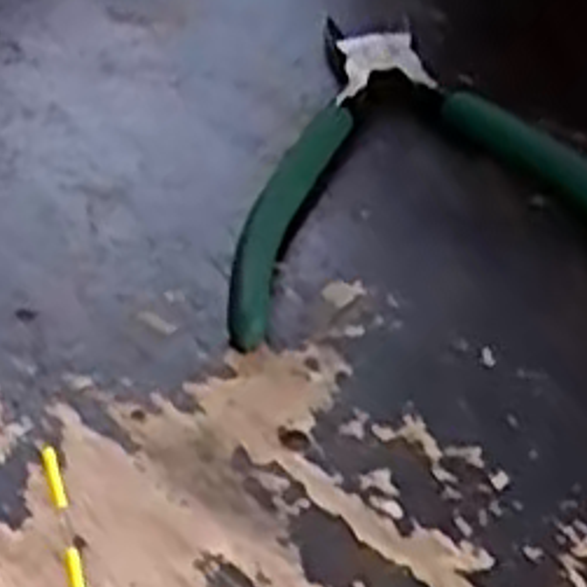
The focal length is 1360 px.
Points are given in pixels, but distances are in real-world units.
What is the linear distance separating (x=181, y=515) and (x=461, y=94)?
0.181 m

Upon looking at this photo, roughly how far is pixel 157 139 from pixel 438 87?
0.305ft

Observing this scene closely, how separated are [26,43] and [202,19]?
2.44 inches

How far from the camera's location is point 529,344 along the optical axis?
1.323 feet

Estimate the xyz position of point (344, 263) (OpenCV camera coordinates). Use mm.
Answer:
(15, -9, 417)

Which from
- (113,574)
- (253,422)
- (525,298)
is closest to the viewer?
(113,574)

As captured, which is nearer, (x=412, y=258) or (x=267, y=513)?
(x=267, y=513)

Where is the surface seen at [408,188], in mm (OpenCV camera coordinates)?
(35, -32, 437)

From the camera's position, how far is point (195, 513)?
35.5cm

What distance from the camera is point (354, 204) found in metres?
0.433

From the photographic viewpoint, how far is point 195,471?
0.365 metres

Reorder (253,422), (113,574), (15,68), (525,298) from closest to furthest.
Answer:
(113,574), (253,422), (525,298), (15,68)

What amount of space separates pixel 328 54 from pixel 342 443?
15.6 cm

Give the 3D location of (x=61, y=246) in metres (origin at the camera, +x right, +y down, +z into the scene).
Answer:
(-0.071, -0.014, 0.416)

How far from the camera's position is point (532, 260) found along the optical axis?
422 mm

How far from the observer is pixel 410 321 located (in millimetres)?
404

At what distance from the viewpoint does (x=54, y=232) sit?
0.419 meters

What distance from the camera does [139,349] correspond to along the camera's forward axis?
392mm

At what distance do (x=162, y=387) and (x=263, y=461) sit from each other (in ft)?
0.125

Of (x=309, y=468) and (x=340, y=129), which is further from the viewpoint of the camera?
(x=340, y=129)

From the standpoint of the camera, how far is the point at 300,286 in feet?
1.338

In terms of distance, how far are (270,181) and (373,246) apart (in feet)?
0.128
